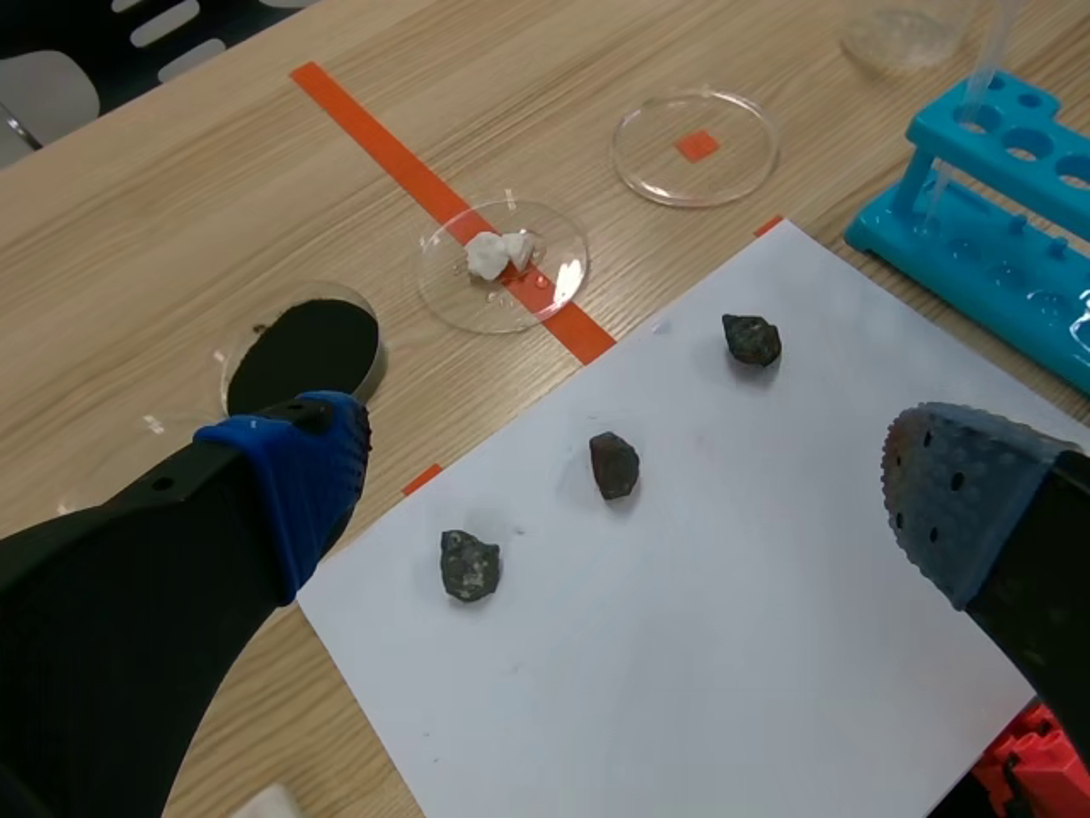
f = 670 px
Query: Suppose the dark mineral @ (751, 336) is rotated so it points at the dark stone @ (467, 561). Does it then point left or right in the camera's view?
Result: left
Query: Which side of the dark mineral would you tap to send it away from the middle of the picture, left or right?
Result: left
